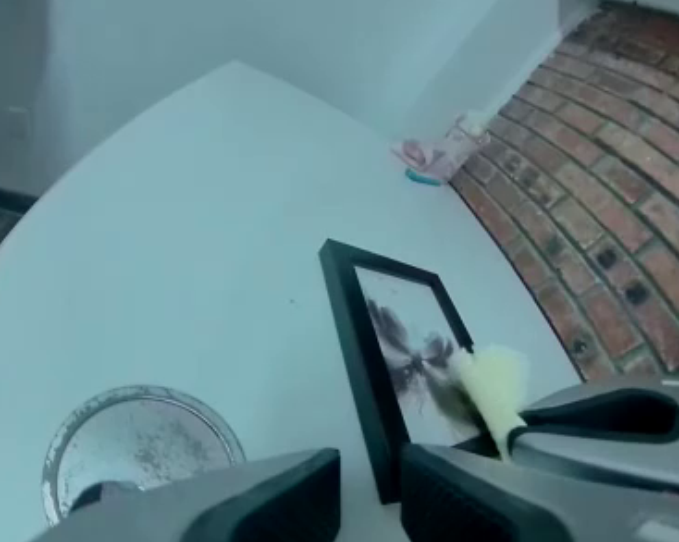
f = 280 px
### Ranking pixel (487, 378) and pixel (111, 348) by distance from the camera, which comes out farther? Format: JSON
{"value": "pixel (487, 378)"}

### Need depth of pixel (391, 171) from the camera. [centimeters] Format: JSON
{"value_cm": 46.5}

### How far away from the viewer does pixel (626, 241) sit in centimeters? Format: JSON
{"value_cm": 32.2}

### Tell me if pixel (552, 267) is beyond 100 centimeters from the camera. Format: JSON
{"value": false}

